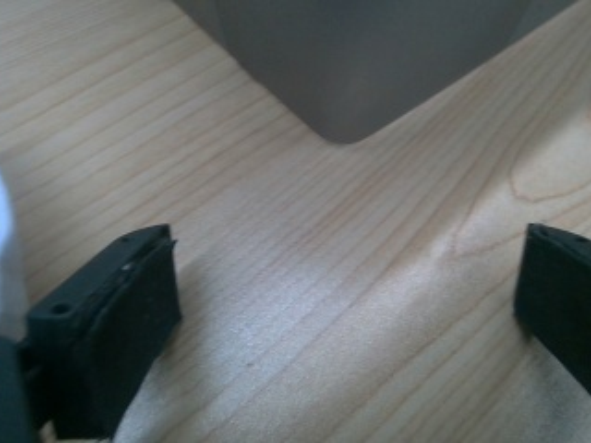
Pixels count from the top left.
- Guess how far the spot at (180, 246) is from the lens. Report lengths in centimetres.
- 10.7 cm
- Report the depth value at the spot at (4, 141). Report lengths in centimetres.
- 12.6 cm
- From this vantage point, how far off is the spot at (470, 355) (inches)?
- 3.6 in
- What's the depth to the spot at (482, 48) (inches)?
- 5.1 in
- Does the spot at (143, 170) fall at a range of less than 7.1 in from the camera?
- yes
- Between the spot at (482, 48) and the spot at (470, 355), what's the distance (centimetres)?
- 9.7 cm
